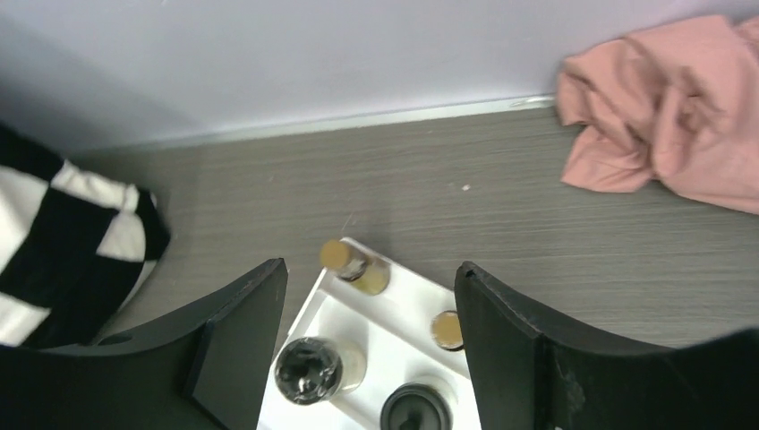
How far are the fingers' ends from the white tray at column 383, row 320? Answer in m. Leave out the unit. 0.344
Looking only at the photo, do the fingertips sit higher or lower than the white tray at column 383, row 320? higher
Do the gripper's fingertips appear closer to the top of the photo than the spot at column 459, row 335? yes
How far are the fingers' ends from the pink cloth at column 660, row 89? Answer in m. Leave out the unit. 0.426
